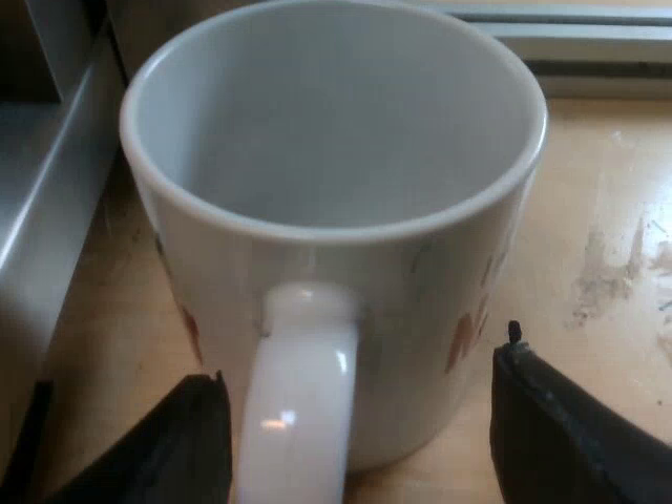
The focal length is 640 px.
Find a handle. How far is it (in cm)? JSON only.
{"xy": [292, 457], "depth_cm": 9.3}
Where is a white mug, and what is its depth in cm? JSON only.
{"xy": [332, 154], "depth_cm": 18.1}
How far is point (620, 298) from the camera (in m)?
0.215
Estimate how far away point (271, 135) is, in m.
0.170
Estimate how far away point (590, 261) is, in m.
0.226
